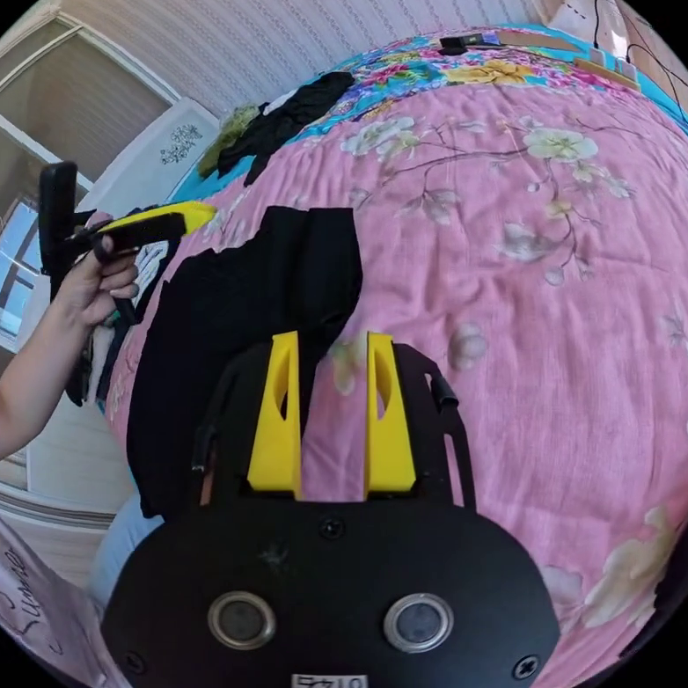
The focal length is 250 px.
Measured from the camera, the surface at 299,157 is 0.434 m away.
Of the surface at 129,368 and the surface at 334,151, the camera is closer to the surface at 334,151.
The distance from the surface at 383,311 to the surface at 374,262 is 0.059 m.
Between the surface at 374,262 and the surface at 259,442, the more distant from the lens is the surface at 374,262.
Between the surface at 306,435 and the surface at 334,151, the distance is 0.455 m.
Looking through the camera, the surface at 383,311 is about 0.223 m away.
The distance between the lens and the surface at 306,435 is 0.210 m.
The Euclidean distance from the surface at 299,157 to the surface at 129,368 measures 0.703 m.
